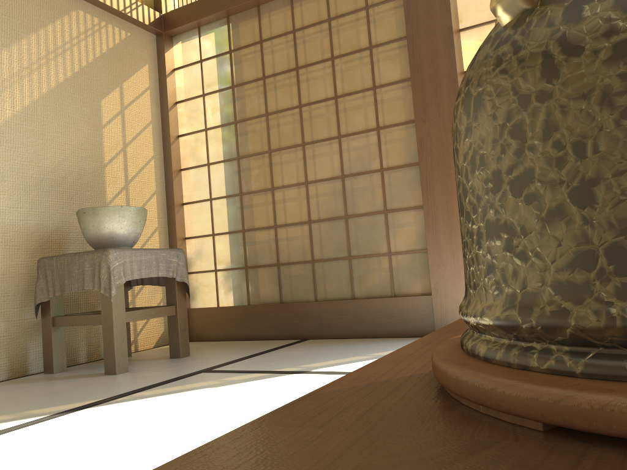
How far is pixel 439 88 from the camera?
2979 millimetres

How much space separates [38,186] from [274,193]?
1386 millimetres

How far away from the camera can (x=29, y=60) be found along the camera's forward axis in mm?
3030

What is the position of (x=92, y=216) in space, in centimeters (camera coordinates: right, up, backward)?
(-112, 9, -274)

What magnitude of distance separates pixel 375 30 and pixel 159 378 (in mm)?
2314

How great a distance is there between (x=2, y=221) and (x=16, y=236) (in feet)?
0.34

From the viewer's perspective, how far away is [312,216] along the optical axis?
11.3ft

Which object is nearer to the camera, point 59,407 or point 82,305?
point 59,407

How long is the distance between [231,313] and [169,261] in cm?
87

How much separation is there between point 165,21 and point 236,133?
3.38 ft

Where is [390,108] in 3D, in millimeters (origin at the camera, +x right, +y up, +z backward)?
(454, 747, -3207)

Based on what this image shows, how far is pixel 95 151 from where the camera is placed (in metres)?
3.37

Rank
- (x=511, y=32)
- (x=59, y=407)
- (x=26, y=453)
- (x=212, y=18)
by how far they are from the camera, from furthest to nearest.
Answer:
(x=212, y=18) > (x=59, y=407) > (x=26, y=453) > (x=511, y=32)

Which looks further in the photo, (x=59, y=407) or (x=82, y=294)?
(x=82, y=294)

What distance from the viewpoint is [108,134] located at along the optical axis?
137 inches

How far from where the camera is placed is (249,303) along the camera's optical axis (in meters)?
3.63

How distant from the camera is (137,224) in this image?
2851mm

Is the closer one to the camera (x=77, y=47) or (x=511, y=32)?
(x=511, y=32)

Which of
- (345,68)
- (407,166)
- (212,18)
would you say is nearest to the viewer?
(407,166)

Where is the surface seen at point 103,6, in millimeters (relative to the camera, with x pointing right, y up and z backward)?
(-1353, 1476, -3503)

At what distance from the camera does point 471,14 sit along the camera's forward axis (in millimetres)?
3110

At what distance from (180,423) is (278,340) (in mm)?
1824

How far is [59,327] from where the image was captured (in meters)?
2.77
